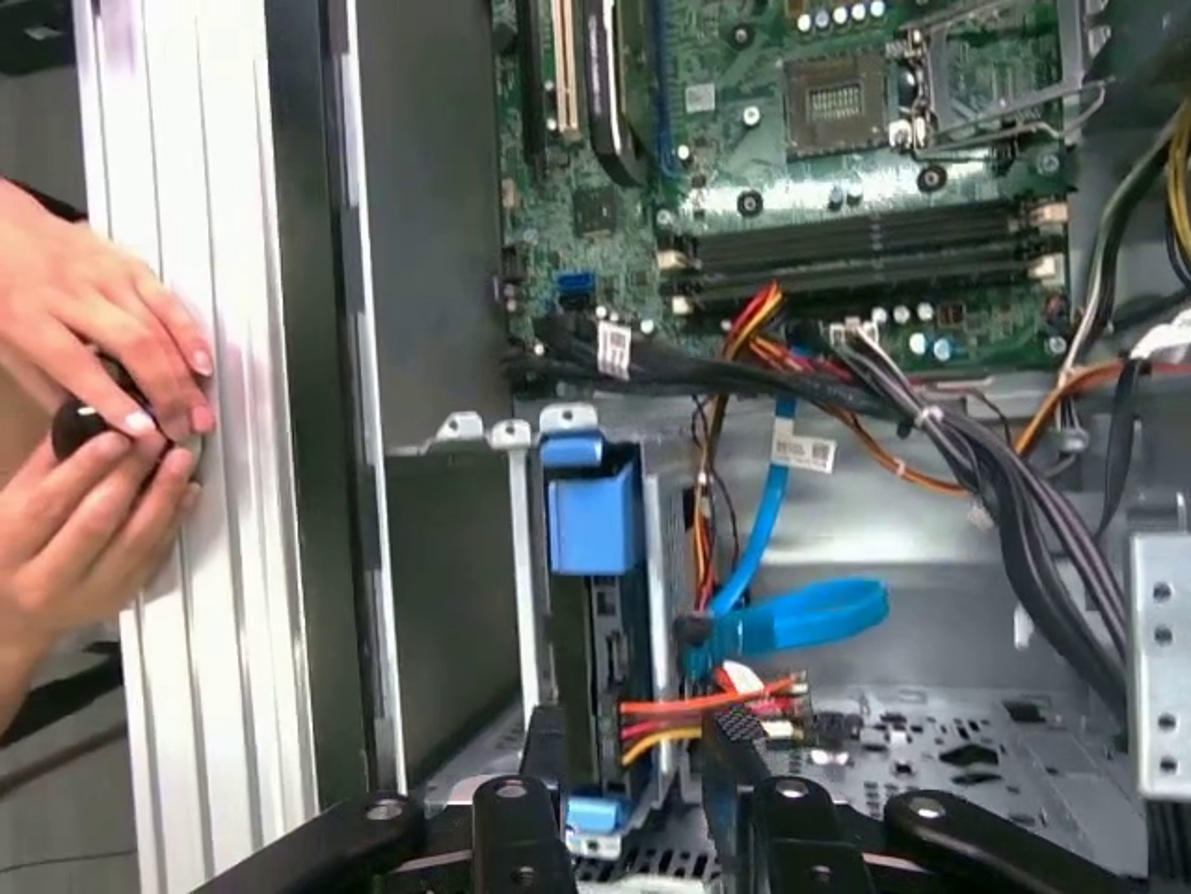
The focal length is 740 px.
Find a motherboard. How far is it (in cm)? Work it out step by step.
Pixel: (862, 157)
Edges: (501, 188), (1069, 188)
Span in the image = 1069 - 501 = 568 px
Physical span ≈ 24.4 cm
Depth = focal length * physical span / span in the image = 740 * 24.4 / 568 = 31.8 cm
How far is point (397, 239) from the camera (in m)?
0.263
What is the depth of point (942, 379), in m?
0.310
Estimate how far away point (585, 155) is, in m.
0.350
